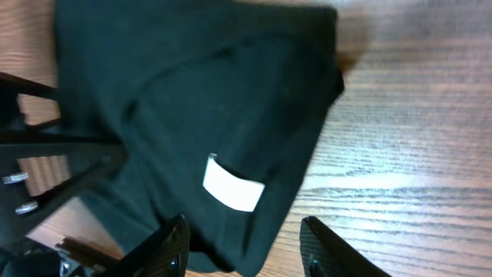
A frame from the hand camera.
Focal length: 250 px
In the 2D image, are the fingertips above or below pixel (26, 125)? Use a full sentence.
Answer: In the 2D image, the fingertips are below pixel (26, 125).
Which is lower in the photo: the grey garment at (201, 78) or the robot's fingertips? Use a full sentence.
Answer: The robot's fingertips are lower in the photo.
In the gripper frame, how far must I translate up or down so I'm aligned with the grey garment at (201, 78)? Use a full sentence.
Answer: Seen from the wrist camera, the grey garment at (201, 78) sits off the gripper axis vertically, at 0.037 m up.
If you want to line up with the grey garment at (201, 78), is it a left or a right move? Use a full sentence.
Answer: From the hand's current position, the grey garment at (201, 78) is to the left.
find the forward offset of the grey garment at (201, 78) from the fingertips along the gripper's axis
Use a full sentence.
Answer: The gripper's remaining advance to be level with the grey garment at (201, 78) is 0.101 m.
